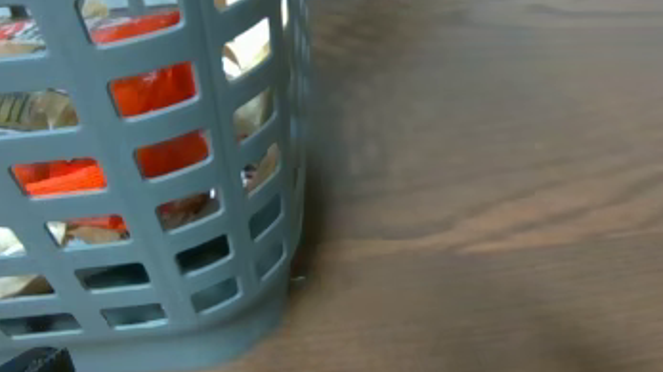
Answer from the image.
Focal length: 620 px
Compute the norm of the vector from the surface at (125,353) to the surface at (279,151). Round it.
Best guess: 4 inches.
Guess how far the surface at (42,371) is from the lens. Round it.
Roughly 4 inches from the viewpoint.
From the viewpoint of this shot, is the surface at (100,344) under 20 inches away?
Yep
From where this photo was taken, how far away is the surface at (407,71)? Round it.
It's 18 inches away.
Of the surface at (279,151) and the surface at (621,315), which lies nearer to the camera?
The surface at (279,151) is the nearer one.
Find the depth of the surface at (314,361). Round it.
Roughly 11 inches from the viewpoint.
Estimate depth: the surface at (125,353). Round it.
The camera is 11 inches from the surface at (125,353).
Now find how far the surface at (42,371) is from the surface at (621,315). Round it.
They're about 10 inches apart.
